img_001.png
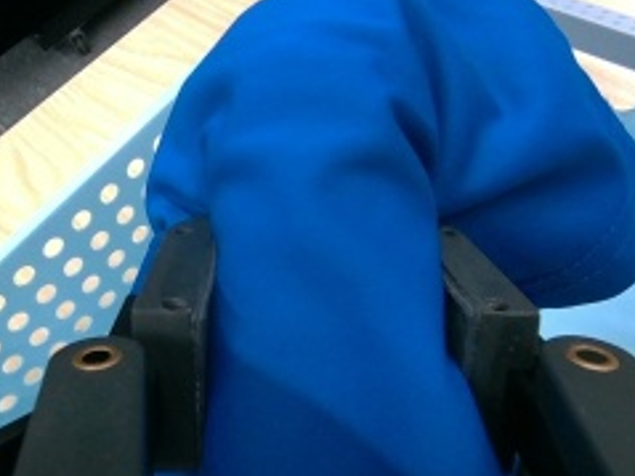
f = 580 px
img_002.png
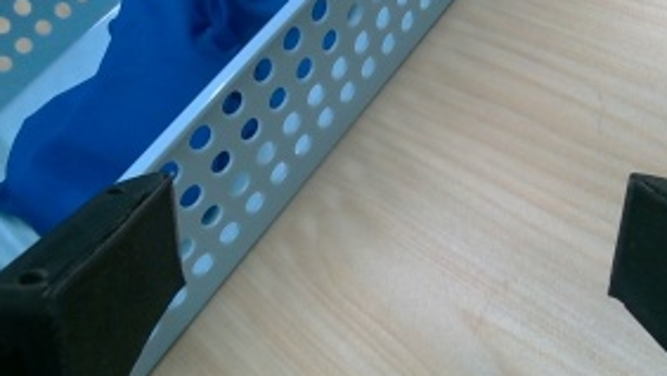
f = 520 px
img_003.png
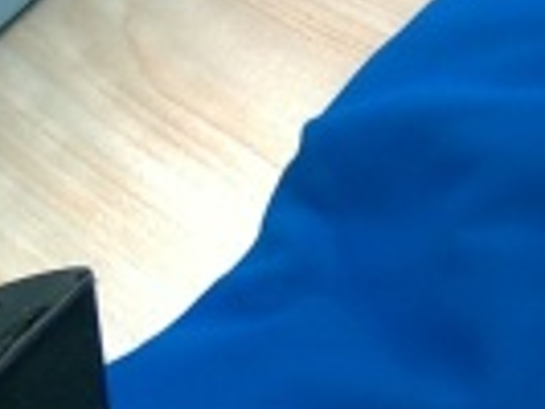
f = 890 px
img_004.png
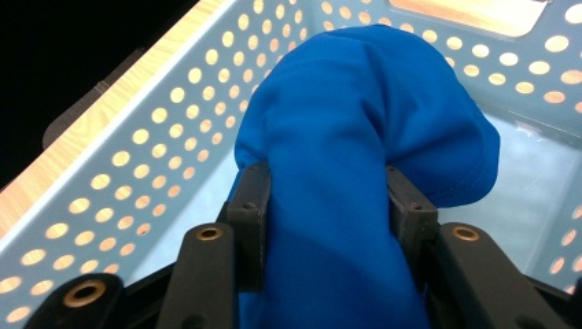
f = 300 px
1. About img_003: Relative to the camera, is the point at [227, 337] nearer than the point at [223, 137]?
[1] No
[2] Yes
2
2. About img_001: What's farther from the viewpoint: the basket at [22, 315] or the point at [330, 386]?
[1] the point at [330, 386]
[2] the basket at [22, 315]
2
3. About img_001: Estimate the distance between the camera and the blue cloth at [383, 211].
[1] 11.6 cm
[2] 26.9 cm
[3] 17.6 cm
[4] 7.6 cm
4
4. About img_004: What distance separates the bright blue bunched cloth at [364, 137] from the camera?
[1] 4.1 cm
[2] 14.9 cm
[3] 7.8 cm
3
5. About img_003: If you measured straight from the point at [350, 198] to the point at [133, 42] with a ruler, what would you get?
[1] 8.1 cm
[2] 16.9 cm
1
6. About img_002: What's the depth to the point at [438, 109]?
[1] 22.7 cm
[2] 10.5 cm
1
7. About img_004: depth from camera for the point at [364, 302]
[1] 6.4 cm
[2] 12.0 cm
1
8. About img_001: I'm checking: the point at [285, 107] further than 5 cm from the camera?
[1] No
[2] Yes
2
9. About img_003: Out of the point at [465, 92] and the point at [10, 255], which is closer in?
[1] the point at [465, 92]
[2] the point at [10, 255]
1
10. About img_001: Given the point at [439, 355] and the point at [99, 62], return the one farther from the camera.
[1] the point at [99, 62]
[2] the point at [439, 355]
1
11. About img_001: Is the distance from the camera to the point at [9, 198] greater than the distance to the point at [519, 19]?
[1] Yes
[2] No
1
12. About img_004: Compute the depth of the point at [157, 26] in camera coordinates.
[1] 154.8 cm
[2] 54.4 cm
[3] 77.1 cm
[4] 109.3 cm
4
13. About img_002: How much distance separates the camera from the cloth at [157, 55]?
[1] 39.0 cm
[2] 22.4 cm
2
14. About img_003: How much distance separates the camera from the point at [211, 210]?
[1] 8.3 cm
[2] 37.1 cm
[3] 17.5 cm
3
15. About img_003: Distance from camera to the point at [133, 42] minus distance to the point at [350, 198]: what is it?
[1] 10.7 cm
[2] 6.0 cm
2
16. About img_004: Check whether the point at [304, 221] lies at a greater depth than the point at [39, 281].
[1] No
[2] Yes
1
